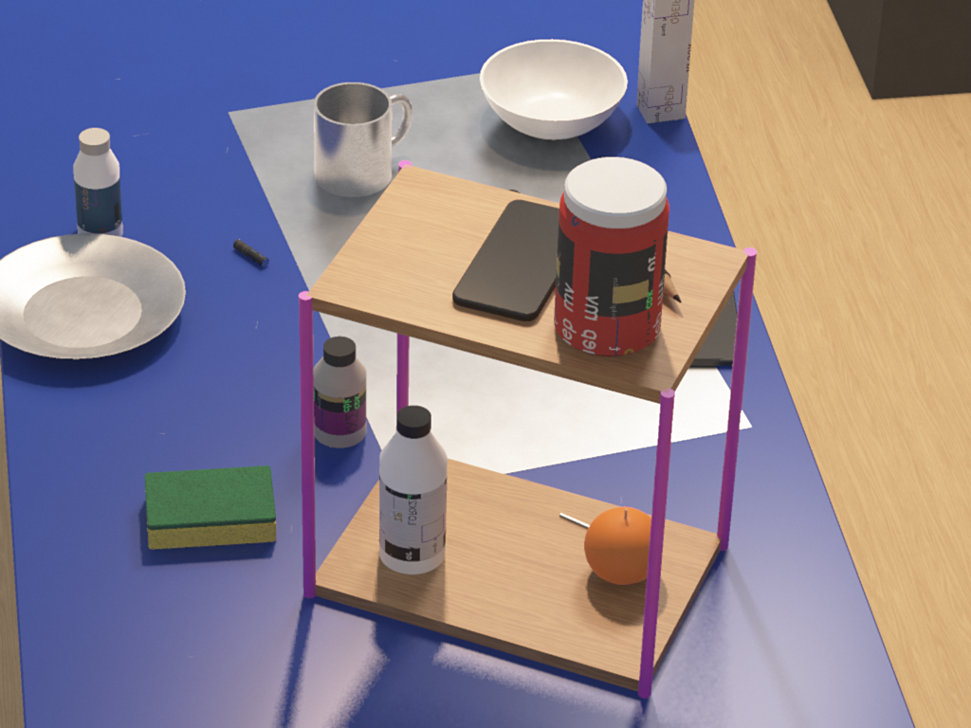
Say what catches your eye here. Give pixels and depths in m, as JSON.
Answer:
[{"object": "bowl", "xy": [553, 87], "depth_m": 3.419}, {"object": "bottle", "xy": [339, 394], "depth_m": 2.912}]

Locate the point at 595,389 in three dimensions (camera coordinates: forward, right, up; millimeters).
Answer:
(3029, 105, -24)

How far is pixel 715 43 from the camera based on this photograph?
499.1cm

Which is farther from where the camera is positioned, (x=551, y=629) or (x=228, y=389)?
(x=228, y=389)

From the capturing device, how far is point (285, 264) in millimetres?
3173

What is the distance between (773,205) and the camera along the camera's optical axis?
183.02 inches

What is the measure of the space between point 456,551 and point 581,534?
0.378 ft

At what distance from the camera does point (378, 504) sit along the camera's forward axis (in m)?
2.868

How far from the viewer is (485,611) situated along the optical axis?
2760mm

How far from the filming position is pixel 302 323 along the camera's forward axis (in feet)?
8.529

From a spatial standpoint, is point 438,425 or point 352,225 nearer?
point 438,425

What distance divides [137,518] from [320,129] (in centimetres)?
54.9

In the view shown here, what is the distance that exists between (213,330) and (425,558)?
420mm

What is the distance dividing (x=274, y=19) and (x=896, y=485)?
1134 mm

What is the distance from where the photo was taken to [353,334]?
3.087 metres

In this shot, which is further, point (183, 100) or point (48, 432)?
point (183, 100)

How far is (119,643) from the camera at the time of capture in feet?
8.983

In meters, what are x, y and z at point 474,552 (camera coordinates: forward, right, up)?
(2.821, -0.010, -0.168)
